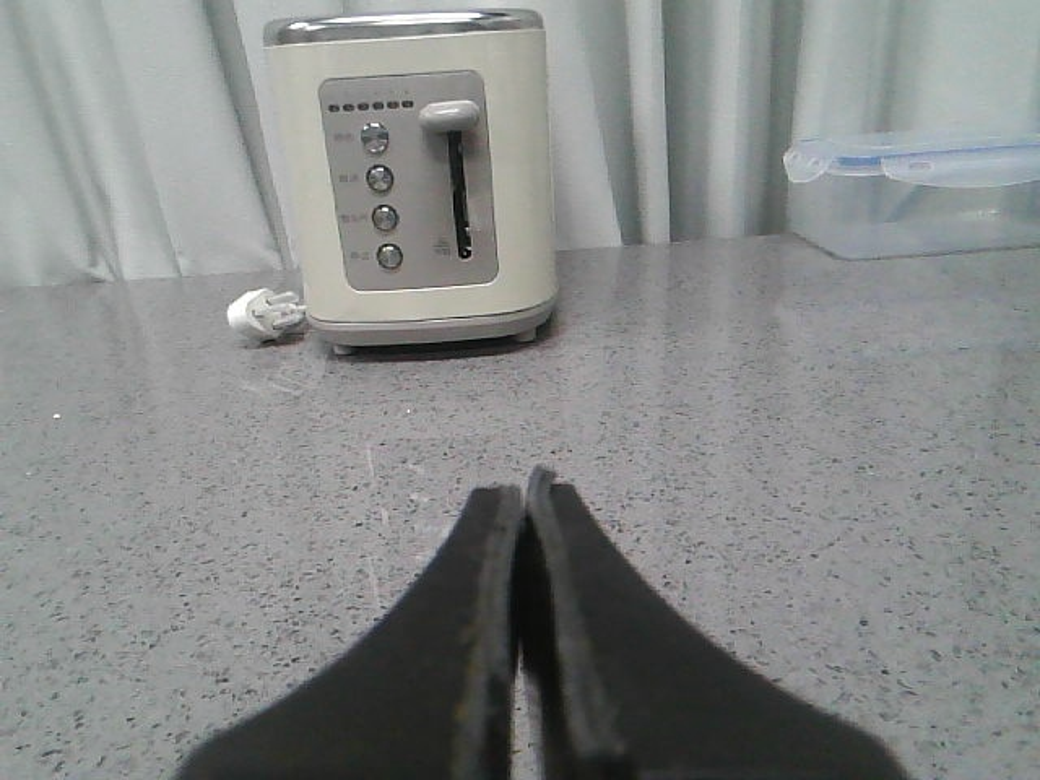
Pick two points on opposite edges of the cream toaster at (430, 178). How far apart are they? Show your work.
Physical span ≈ 13.8 cm
Edge pixels: (290, 187), (549, 172)
Span in pixels = √((549 − 290)² + (187 − 172)²) = 259 px
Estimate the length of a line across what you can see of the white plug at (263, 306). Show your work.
Physical span ≈ 3.4 cm
Edge pixels: (260, 288), (271, 342)
Span in pixels = √((271 − 260)² + (342 − 288)²) = 55 px
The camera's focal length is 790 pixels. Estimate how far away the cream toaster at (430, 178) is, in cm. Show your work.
Distance from the camera = focal length × physical span ÷ span in pixels = 790 × 13.8 ÷ 259 = 42.1 cm
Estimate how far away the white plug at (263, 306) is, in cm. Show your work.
Distance from the camera = focal length × physical span ÷ span in pixels = 790 × 3.4 ÷ 55 = 48.8 cm
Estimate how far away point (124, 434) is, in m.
0.387
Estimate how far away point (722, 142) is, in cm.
67.9
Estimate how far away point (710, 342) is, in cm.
45.3
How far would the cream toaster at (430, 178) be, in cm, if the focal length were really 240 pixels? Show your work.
Distance from the camera = focal length × physical span ÷ span in pixels = 240 × 13.8 ÷ 259 = 12.8 cm
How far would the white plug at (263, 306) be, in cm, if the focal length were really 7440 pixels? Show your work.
Distance from the camera = focal length × physical span ÷ span in pixels = 7440 × 3.4 ÷ 55 = 459.9 cm
